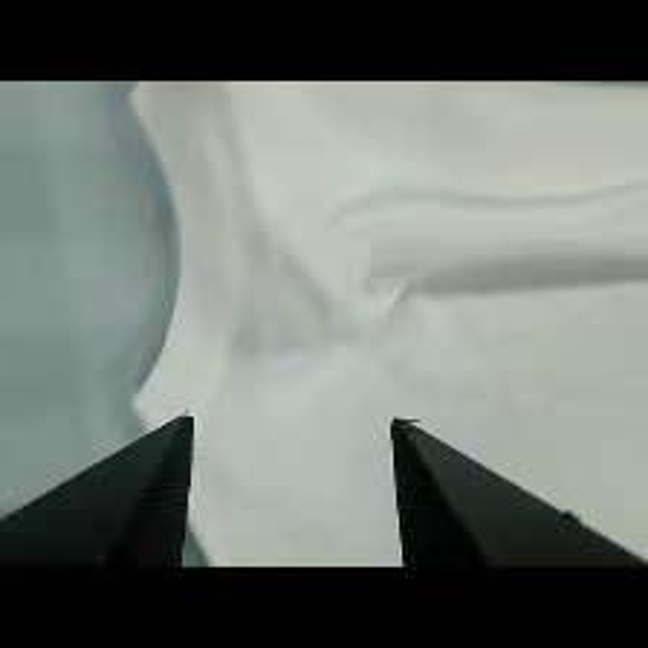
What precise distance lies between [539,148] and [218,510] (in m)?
0.233

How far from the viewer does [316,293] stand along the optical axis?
0.309 meters

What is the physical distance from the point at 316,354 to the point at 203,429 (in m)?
0.060

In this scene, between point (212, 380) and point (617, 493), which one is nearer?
point (212, 380)

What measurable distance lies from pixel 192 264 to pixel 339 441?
4.36 inches

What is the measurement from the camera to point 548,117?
1.126 ft

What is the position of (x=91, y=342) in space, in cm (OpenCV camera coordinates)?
(-8.3, 0.3, 27.4)

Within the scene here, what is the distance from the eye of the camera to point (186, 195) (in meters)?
0.278

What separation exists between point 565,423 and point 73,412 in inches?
10.35

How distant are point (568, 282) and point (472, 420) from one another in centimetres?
9.0

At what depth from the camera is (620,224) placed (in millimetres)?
374

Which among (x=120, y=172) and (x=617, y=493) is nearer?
(x=120, y=172)

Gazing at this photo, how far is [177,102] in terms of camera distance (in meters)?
0.270

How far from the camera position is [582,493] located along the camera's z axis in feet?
1.327

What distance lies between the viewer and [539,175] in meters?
0.346

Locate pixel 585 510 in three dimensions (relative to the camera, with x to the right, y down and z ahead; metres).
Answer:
(0.167, 0.103, 0.408)

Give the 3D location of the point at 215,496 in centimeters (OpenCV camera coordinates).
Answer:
(-3.8, 7.2, 30.9)

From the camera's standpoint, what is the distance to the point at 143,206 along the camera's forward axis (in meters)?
0.272

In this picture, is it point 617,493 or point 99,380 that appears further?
point 617,493

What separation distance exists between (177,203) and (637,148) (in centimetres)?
25.1

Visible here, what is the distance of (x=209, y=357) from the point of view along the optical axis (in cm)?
29.5
